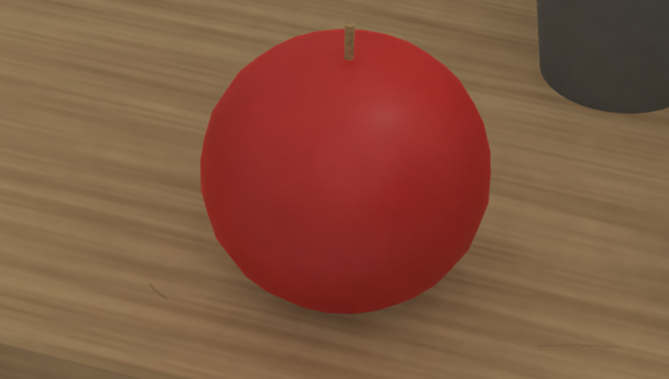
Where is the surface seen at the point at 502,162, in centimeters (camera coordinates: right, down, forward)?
(5.0, -0.8, 66.2)

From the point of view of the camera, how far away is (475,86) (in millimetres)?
695

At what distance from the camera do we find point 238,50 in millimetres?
709

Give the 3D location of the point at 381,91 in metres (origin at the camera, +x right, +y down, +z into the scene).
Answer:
(0.012, -0.025, 0.566)

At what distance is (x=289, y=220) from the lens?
562 millimetres

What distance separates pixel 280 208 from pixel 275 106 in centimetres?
2.6

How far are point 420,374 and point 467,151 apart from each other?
0.198 ft

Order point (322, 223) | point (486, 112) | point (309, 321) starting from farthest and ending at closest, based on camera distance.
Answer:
1. point (486, 112)
2. point (309, 321)
3. point (322, 223)

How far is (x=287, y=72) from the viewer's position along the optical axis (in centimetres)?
57.3

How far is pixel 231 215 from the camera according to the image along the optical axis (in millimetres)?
574

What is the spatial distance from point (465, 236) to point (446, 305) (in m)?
0.034

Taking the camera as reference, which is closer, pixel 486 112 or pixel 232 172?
pixel 232 172

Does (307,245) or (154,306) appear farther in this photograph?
(154,306)

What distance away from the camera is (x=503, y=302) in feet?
1.997

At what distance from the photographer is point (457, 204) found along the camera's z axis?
571 millimetres

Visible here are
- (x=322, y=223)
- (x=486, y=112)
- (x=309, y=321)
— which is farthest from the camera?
(x=486, y=112)

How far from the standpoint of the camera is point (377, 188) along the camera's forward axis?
21.99 inches

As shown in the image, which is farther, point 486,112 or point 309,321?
point 486,112

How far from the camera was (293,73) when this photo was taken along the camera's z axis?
0.572 metres

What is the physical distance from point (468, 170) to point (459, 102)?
0.019 meters

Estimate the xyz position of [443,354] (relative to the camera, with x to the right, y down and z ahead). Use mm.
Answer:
(29, 44, 591)

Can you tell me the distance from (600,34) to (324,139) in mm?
139
